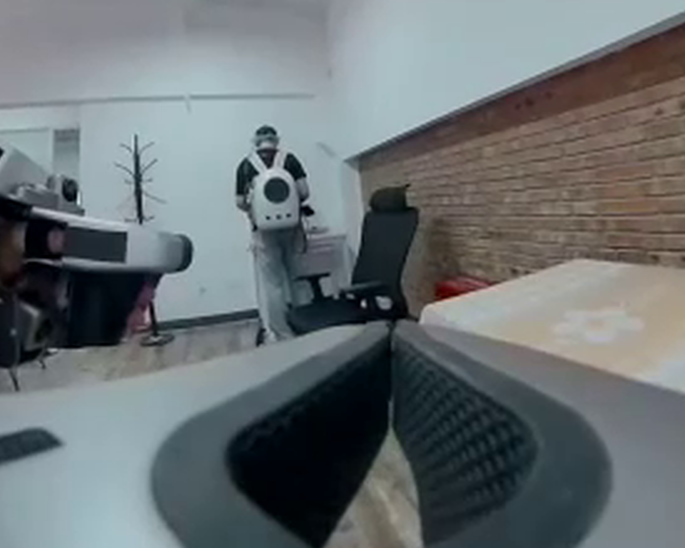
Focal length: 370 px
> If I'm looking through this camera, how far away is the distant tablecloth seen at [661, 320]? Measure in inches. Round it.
26 inches, roughly.
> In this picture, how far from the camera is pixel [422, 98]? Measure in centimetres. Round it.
It's about 205 centimetres away.
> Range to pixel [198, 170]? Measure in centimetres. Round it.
Looks like 358 centimetres.
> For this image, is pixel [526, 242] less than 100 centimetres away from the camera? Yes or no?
no
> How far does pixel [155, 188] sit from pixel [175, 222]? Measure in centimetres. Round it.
It's about 40 centimetres.
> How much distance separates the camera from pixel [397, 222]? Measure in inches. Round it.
91 inches or so.
